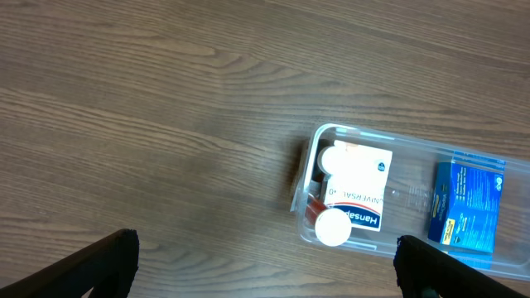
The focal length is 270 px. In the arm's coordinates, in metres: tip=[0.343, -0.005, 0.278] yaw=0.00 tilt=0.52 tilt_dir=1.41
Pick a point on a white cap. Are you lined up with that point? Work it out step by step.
White cap: pixel (334, 223)
Where the gripper would land: (247, 184)
Offset right in the picture ≈ 0.076 m
Offset up in the picture ≈ -0.024 m
Picture right, in the arm's axes = (cos(yaw), sin(yaw)) = (cos(0.00), sin(0.00)) = (1.000, 0.000)
Picture up, in the arm's axes = (-sin(yaw), cos(yaw)) = (0.000, 1.000)
Move = offset right × picture right + offset up × picture up = 0.076 × (1.000, 0.000) + (-0.024) × (0.000, 1.000) = (0.076, -0.024) m
Goal = tip + move = (0.343, -0.005) + (0.076, -0.024) = (0.419, -0.029) m
Distance to move = √(0.076² + (-0.024)²) = 0.080 m
Lined up (within 0.02 m)? 0.080 ≥ 0.02, so no
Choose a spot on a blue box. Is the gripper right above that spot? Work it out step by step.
Blue box: pixel (468, 191)
Where the gripper would land: (247, 184)
Offset right in the picture ≈ 0.300 m
Offset up in the picture ≈ -0.006 m
Picture right, in the arm's axes = (cos(yaw), sin(yaw)) = (cos(0.00), sin(0.00)) = (1.000, 0.000)
Picture up, in the arm's axes = (-sin(yaw), cos(yaw)) = (0.000, 1.000)
Move = offset right × picture right + offset up × picture up = 0.300 × (1.000, 0.000) + (-0.006) × (0.000, 1.000) = (0.300, -0.006) m
Goal = tip + move = (0.343, -0.005) + (0.300, -0.006) = (0.643, -0.011) m
Distance to move = √(0.300² + (-0.006)²) = 0.300 m
Lined up (within 0.02 m)? 0.300 ≥ 0.02, so no
